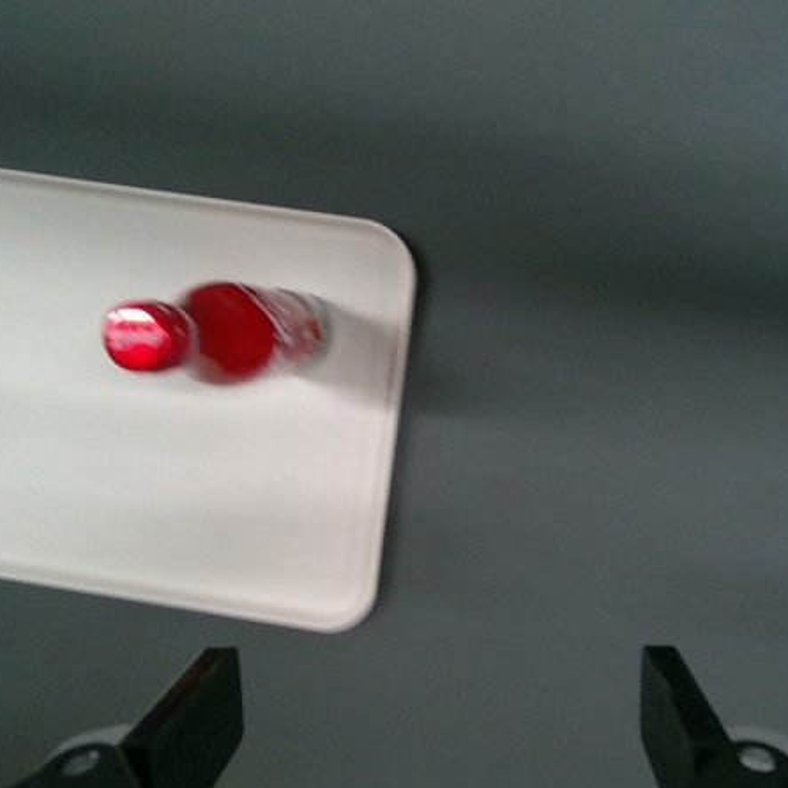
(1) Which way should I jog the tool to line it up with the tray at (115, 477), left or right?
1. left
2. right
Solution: 1.
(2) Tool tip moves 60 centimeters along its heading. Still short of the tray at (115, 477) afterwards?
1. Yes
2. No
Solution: 2.
